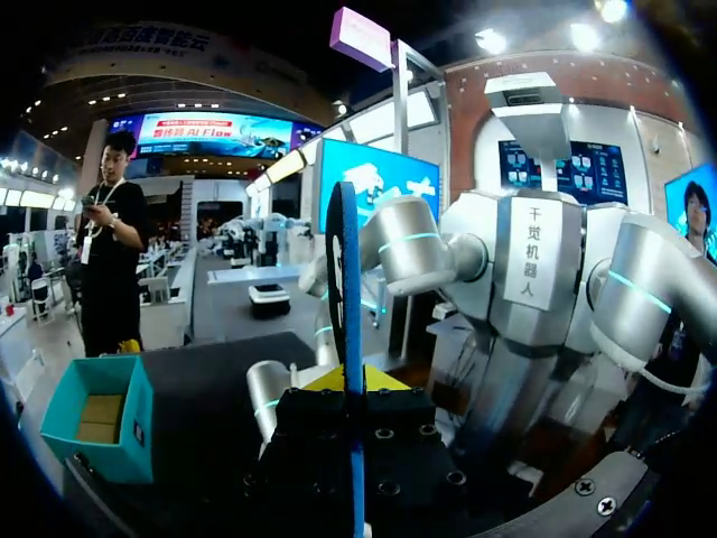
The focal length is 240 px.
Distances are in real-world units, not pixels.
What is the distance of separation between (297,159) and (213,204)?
3034 millimetres

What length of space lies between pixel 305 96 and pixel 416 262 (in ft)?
19.533

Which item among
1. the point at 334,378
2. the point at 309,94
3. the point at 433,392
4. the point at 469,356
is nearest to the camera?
the point at 334,378

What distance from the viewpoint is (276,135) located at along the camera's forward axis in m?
5.434

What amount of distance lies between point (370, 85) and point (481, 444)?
517.3 cm

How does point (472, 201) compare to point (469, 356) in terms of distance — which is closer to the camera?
point (472, 201)

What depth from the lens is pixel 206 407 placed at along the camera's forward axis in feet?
1.642

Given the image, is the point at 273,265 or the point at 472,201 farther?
the point at 273,265

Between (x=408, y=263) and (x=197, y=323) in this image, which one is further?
(x=197, y=323)

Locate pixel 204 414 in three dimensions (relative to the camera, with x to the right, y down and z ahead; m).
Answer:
(-0.421, 0.386, 0.471)

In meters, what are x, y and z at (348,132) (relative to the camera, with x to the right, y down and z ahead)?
(-0.135, -2.481, 3.630)

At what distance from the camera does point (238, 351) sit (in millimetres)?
846

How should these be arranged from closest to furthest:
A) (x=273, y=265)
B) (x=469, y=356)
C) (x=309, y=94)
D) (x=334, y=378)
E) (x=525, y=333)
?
(x=334, y=378)
(x=525, y=333)
(x=469, y=356)
(x=273, y=265)
(x=309, y=94)

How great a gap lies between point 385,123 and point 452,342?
3.038m

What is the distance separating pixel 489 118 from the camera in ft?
5.926

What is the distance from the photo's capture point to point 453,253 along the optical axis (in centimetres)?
45.4

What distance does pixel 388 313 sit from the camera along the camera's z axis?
230.2 centimetres

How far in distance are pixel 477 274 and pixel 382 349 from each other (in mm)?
1992

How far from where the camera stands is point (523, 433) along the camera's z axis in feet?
1.759

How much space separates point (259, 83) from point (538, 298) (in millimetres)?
6037

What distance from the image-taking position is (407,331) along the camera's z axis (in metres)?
2.103

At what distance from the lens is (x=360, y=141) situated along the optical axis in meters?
3.564

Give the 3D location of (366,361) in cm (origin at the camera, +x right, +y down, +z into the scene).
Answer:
(9.4, 80.3, 209.3)
